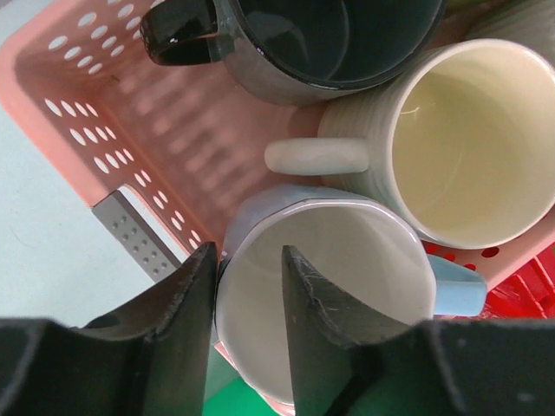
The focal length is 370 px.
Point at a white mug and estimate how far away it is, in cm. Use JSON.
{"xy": [449, 143], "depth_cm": 22.6}
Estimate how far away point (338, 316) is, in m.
0.078
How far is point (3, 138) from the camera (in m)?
0.216
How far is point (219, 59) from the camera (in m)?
0.203
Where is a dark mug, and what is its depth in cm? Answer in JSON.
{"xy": [306, 51], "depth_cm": 21.8}
